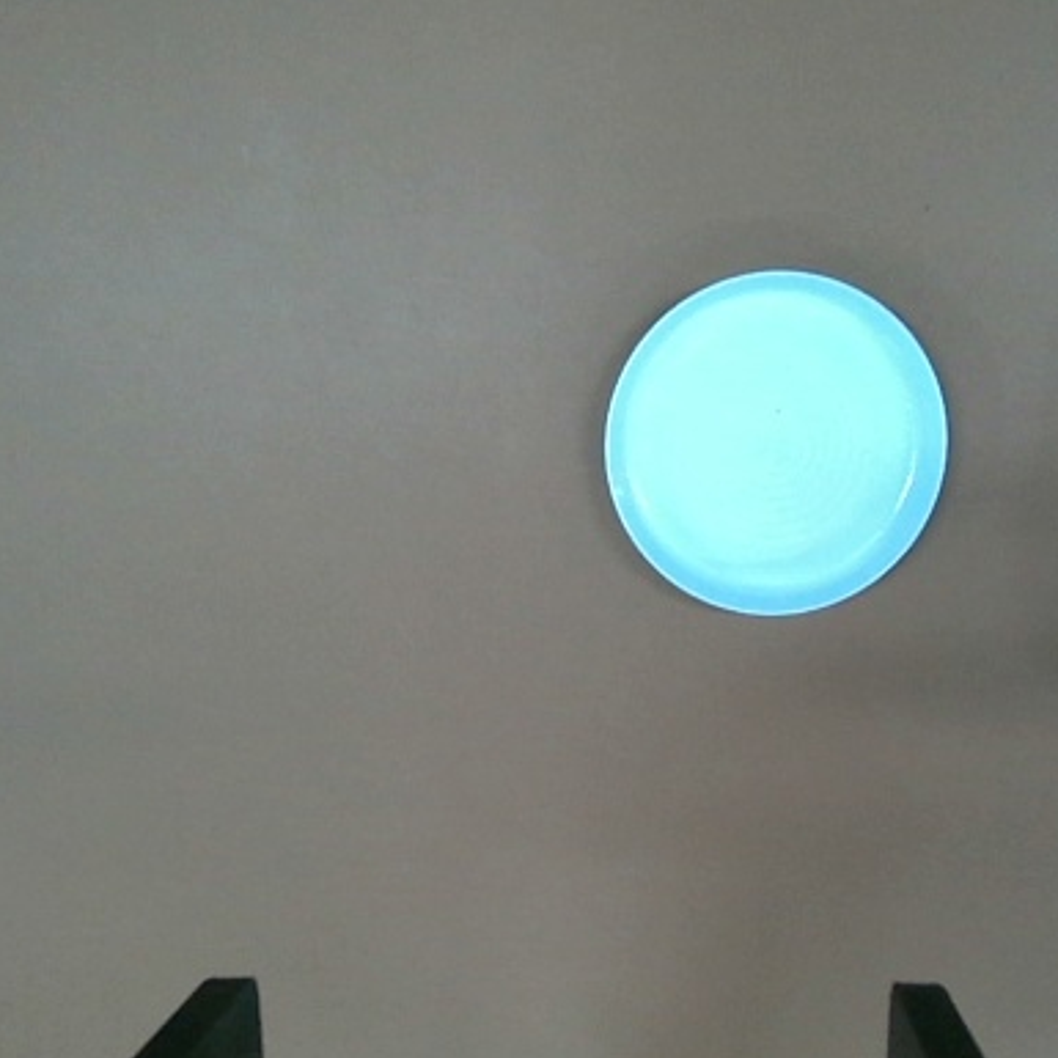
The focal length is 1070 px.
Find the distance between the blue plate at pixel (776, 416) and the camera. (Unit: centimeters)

About 59 centimeters.

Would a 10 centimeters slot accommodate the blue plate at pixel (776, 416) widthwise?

No.

